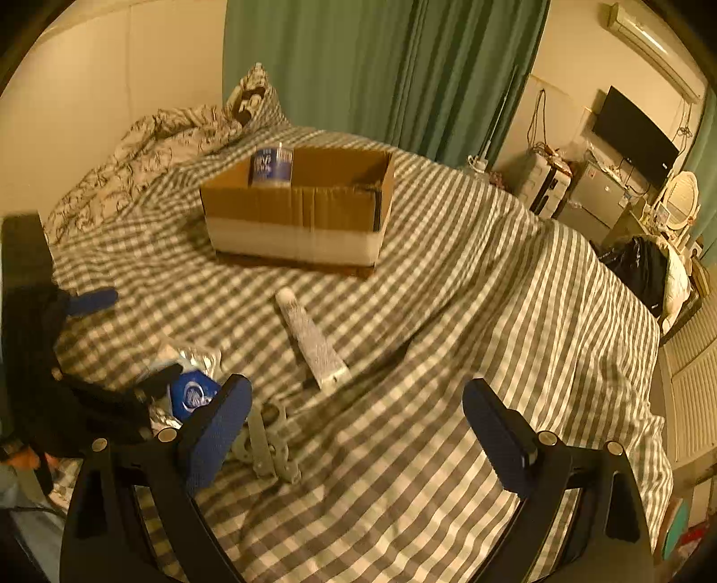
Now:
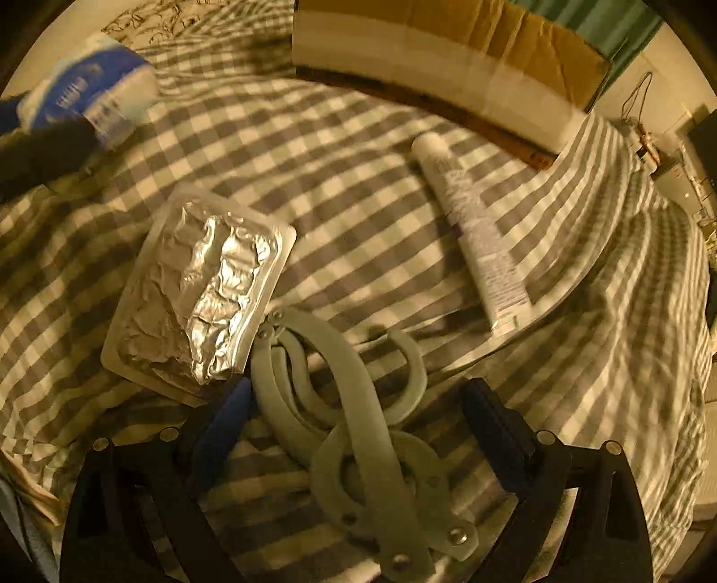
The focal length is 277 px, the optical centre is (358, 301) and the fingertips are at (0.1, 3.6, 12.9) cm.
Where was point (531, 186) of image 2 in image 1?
[359, 292]
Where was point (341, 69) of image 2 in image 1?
[237, 252]
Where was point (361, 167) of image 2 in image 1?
[250, 317]
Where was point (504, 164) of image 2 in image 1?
[336, 286]
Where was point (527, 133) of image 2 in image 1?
[344, 261]
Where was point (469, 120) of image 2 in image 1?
[311, 266]
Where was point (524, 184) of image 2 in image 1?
[353, 293]
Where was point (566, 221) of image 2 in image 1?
[399, 302]
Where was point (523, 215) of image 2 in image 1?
[350, 314]
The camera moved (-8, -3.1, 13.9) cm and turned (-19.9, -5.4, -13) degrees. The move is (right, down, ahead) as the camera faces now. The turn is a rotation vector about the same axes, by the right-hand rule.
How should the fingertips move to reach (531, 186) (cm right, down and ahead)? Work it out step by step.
Same point in image 1: (359, 292)
Lens distortion: too large to triangulate
Depth by eye ≈ 15.9 cm
Right of the camera ≈ 12.5 cm
Down from the camera ≈ -8.3 cm
From the fingertips = (right, down, depth) − fingertips = (12.5, -8.3, 15.9) − (0.1, 3.6, 12.9) = (12.4, -11.9, 3.0) cm
Is that point where the fingertips would close? no
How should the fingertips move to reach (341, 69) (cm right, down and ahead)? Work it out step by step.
Same point in image 1: (237, 252)
Lens distortion: too large to triangulate
Depth by eye ≈ 14.7 cm
Right of the camera ≈ -1.2 cm
Down from the camera ≈ -16.6 cm
From the fingertips = (right, down, depth) − fingertips = (-1.2, -16.6, 14.7) − (0.1, 3.6, 12.9) = (-1.3, -20.2, 1.8) cm
Is that point where the fingertips would close? no
